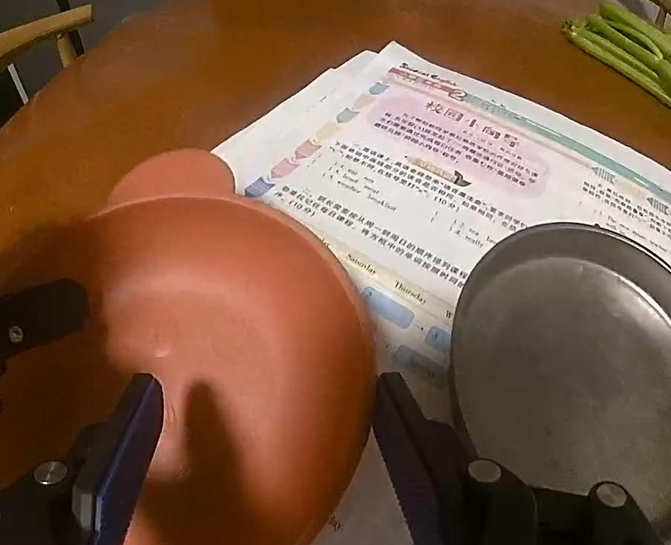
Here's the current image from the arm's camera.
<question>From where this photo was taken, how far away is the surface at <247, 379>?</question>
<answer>5.4 inches</answer>
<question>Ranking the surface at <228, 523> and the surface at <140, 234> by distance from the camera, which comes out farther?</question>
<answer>The surface at <140, 234></answer>
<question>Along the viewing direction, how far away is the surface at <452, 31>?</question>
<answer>13.3 inches</answer>
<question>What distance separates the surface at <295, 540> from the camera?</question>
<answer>3.9 inches</answer>
